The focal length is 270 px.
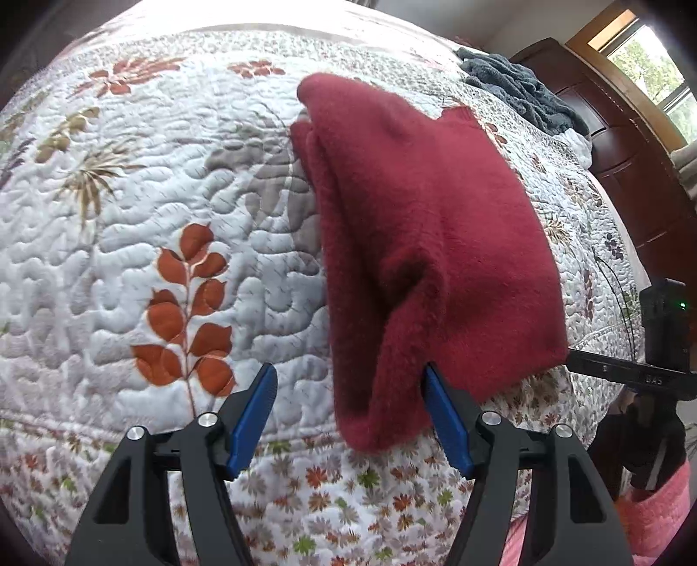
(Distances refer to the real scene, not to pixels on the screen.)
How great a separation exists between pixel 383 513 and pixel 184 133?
311 mm

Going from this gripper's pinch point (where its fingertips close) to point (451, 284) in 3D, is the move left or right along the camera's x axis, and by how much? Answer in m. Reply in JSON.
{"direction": "right", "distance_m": 0.057}

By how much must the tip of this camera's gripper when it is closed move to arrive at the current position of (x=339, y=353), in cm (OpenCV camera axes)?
(-0.4, -0.8, -0.5)

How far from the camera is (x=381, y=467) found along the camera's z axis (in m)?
0.138

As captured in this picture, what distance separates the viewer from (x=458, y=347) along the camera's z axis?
0.472 ft

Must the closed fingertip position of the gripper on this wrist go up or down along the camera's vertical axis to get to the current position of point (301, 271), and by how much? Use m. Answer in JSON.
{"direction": "up", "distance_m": 0.050}

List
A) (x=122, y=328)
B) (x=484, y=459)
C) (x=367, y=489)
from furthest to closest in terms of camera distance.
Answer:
(x=367, y=489) → (x=122, y=328) → (x=484, y=459)

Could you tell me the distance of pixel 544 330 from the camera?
0.179 metres

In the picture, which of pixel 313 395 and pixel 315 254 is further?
pixel 315 254

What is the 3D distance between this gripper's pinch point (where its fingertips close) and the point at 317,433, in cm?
4.7

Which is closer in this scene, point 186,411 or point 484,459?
point 484,459

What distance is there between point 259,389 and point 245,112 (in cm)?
23.5

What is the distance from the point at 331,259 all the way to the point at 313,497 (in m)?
0.131

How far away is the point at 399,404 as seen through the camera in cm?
10.6

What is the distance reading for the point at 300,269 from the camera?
6.40 inches

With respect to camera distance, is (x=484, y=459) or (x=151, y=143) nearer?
(x=484, y=459)

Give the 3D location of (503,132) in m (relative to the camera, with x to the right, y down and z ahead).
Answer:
(0.328, -0.348, 0.420)

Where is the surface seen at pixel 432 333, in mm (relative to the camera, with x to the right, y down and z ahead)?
(36, 16, 110)

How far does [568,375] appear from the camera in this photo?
0.714 feet

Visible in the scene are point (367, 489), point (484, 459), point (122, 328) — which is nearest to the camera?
point (484, 459)

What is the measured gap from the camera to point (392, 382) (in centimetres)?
10.5

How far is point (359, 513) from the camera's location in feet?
0.398

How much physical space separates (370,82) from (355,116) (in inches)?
11.82

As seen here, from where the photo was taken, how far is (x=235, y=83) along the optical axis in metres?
0.208

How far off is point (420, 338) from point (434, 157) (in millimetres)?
135

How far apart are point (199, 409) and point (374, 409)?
8.8 centimetres

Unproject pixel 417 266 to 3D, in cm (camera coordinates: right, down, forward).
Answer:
(2.9, -1.2, 10.9)
